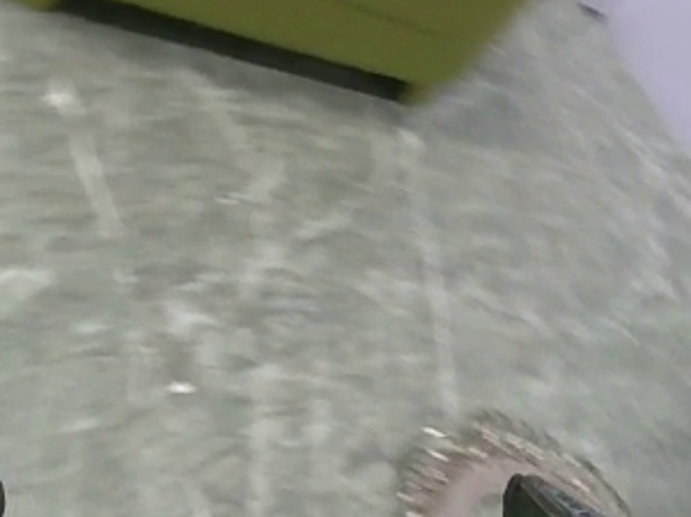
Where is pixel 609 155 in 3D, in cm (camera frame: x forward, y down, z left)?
(73.9, -7.9, -20.7)

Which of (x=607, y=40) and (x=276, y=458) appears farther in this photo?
(x=607, y=40)

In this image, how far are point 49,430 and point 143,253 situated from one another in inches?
4.14

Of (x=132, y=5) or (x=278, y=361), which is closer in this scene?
(x=278, y=361)

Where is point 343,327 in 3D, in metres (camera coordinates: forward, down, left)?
(0.431, 0.034, 0.002)

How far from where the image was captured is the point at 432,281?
495 millimetres

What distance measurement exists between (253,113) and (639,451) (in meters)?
0.28

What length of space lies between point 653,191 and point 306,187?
14.38 inches

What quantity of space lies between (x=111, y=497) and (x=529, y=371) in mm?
261

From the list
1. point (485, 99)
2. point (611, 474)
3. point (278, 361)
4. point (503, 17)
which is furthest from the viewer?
point (485, 99)

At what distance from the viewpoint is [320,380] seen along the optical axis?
39.9 cm

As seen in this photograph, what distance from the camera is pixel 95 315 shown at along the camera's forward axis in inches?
13.95

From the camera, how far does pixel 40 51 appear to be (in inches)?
17.40

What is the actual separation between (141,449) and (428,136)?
0.34 m

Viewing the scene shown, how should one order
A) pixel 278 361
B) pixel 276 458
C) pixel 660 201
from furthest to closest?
pixel 660 201
pixel 278 361
pixel 276 458

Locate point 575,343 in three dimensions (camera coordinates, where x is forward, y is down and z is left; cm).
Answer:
(53.5, 5.1, -13.4)

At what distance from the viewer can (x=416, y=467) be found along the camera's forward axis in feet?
1.30

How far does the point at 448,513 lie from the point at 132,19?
1.019 feet

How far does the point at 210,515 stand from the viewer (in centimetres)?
32.1

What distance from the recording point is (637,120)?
82.2 centimetres

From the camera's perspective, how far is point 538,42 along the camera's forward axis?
810 mm

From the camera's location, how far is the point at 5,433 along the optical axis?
11.75 inches
